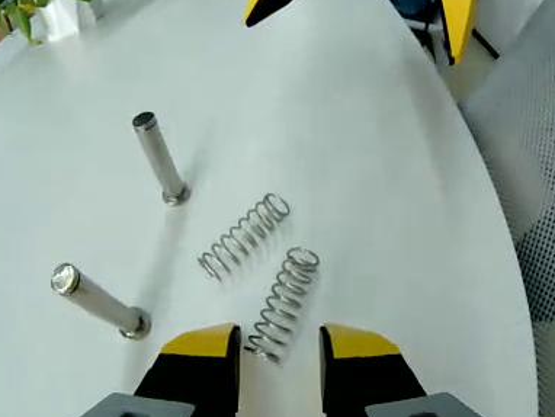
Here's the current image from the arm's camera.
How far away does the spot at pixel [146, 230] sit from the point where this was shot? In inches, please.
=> About 6.3 inches
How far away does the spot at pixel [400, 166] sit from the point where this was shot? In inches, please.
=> About 7.0 inches
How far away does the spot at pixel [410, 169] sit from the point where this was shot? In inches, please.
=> About 7.0 inches
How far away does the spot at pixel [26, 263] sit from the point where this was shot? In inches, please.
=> About 5.8 inches
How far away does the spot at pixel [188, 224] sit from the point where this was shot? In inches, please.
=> About 6.3 inches
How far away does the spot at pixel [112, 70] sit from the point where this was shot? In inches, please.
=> About 11.1 inches
